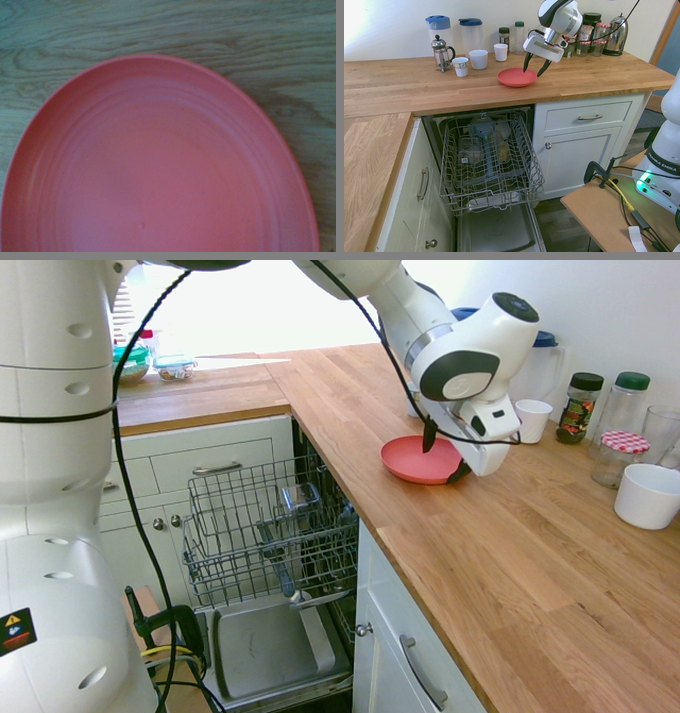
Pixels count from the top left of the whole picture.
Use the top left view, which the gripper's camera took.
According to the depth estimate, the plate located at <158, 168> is 20.4 cm from the camera.
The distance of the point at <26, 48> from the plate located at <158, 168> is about 16.1 cm.
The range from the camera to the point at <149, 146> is 20.8 cm.
